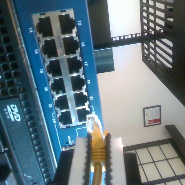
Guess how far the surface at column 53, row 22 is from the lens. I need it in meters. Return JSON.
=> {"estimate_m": 0.150}
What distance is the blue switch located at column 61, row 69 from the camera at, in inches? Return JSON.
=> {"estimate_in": 6.5}
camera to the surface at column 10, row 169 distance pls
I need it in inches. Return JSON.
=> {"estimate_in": 7.2}
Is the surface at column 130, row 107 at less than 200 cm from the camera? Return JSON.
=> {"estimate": false}
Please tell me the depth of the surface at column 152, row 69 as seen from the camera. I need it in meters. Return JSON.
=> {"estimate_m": 0.559}
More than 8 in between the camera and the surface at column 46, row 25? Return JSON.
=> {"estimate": false}
